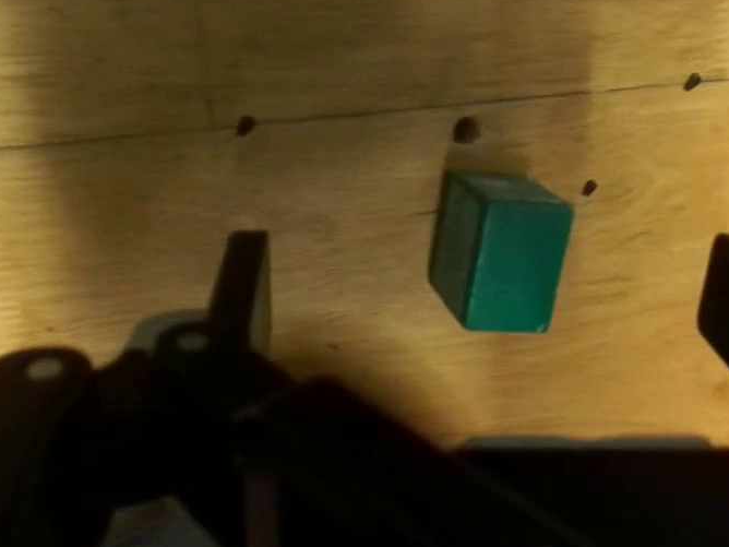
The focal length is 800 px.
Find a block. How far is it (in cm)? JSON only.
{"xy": [516, 265], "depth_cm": 23.0}
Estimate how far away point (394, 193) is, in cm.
25.2
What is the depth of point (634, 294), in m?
0.28
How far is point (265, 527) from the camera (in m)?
0.10
